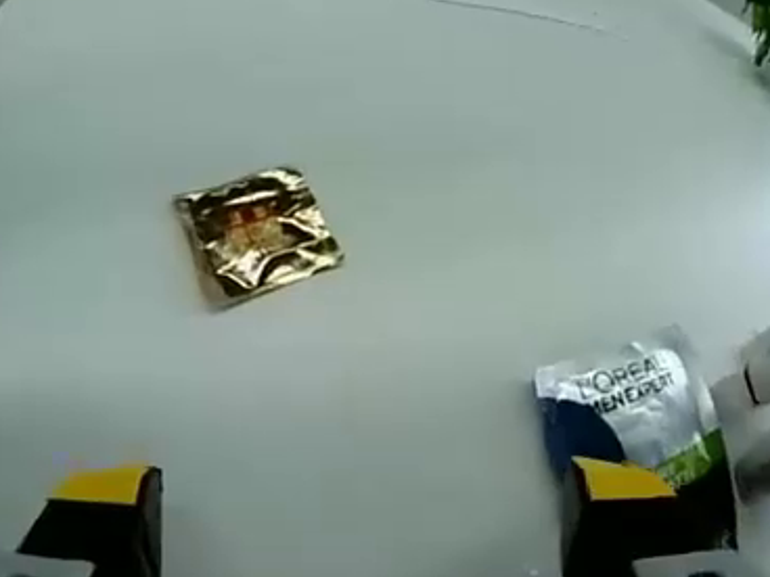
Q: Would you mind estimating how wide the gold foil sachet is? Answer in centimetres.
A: 6.0 centimetres
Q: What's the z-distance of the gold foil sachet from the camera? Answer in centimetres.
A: 19.4 centimetres
